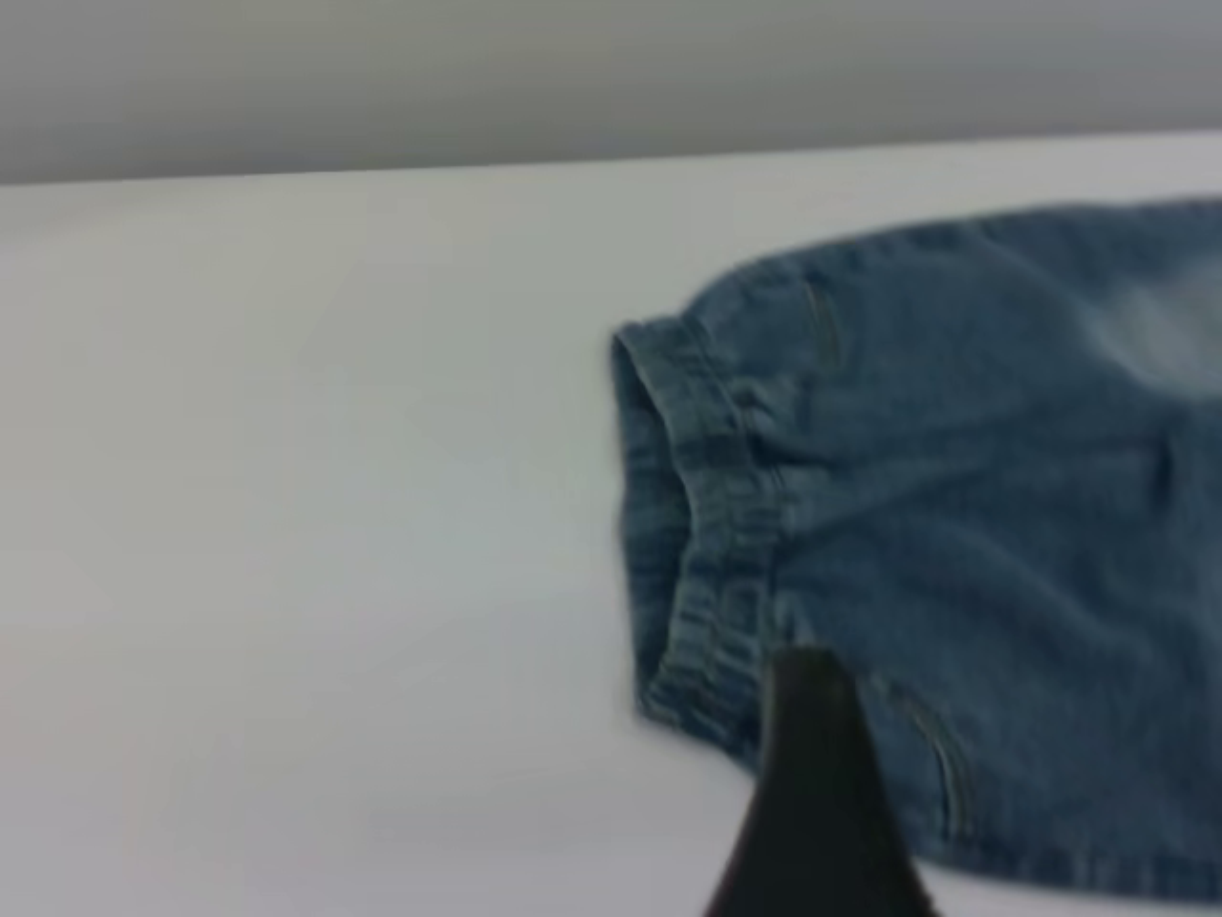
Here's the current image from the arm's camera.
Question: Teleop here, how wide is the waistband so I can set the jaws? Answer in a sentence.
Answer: The waistband measures 2.6 inches across.

